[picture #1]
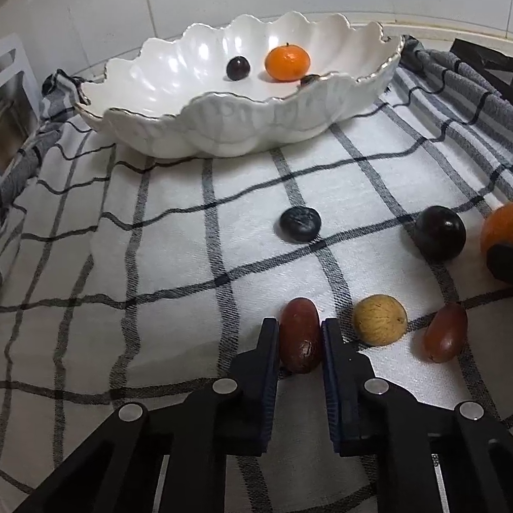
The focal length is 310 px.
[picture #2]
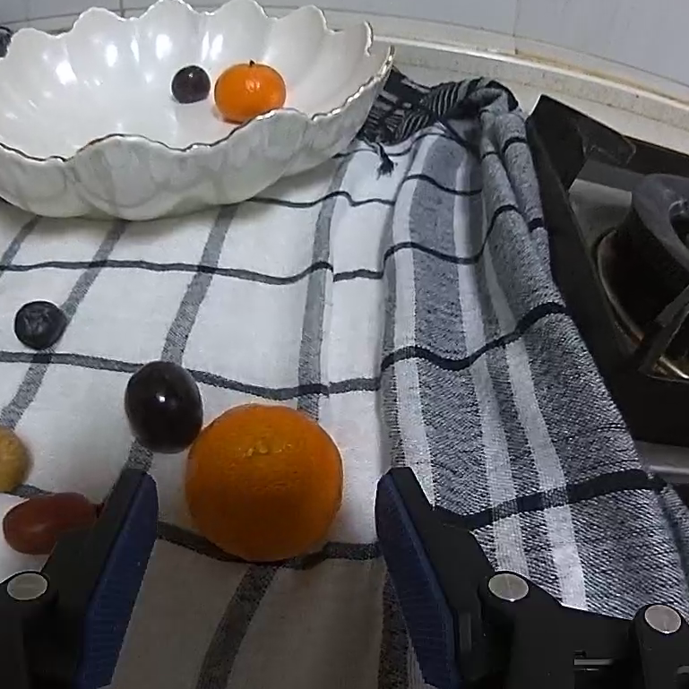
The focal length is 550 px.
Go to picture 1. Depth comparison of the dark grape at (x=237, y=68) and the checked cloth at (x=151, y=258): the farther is the dark grape.
